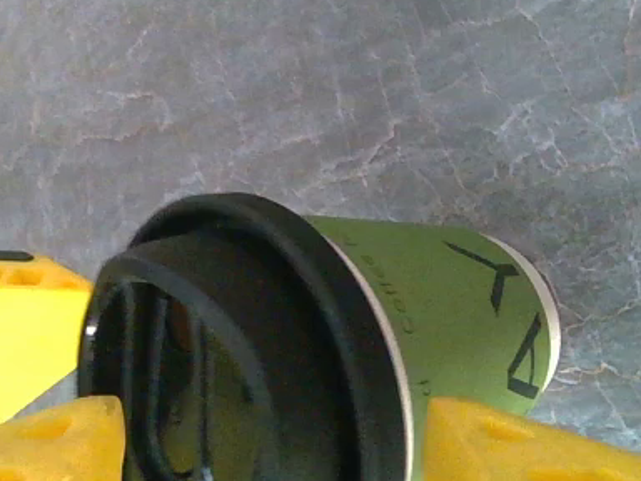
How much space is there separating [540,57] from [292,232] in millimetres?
117

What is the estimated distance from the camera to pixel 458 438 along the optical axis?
3.18 inches

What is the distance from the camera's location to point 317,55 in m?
0.26

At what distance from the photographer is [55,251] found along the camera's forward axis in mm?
422

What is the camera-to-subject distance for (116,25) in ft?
1.17

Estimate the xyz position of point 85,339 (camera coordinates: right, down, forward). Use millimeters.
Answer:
(-54, 23, 149)

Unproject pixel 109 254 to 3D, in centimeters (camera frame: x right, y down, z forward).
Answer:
(-12.3, 0.8, 37.4)

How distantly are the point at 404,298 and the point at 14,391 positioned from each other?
0.14 meters

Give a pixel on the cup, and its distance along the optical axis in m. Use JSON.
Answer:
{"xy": [466, 306], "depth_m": 0.150}

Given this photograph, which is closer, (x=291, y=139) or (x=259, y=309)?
(x=259, y=309)

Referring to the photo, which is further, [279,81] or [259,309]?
[279,81]

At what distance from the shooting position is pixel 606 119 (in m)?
0.19

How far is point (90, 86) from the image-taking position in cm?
37.7

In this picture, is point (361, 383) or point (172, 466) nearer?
point (361, 383)

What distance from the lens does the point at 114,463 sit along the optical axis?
8.9 centimetres

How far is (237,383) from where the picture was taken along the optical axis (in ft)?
0.39
